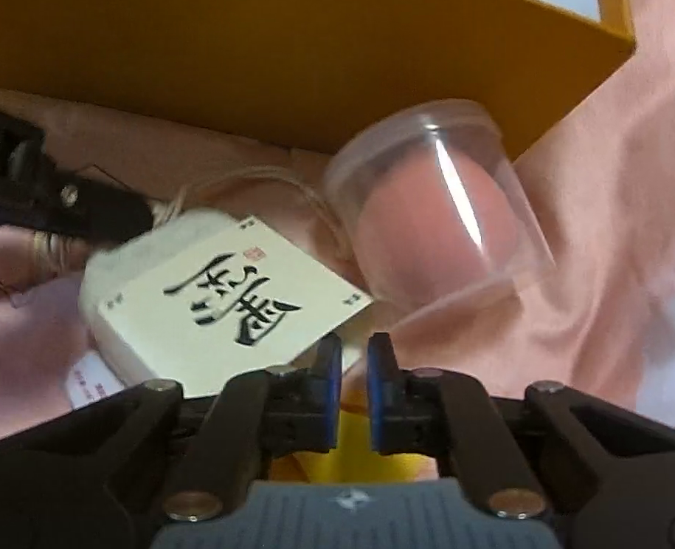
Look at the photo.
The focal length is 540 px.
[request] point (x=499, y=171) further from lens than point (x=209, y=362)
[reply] Yes
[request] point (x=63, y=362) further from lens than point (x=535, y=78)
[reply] Yes
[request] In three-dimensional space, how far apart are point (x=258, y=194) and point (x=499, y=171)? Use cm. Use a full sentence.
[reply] Measured point to point, point (x=258, y=194) and point (x=499, y=171) are 9.2 centimetres apart.
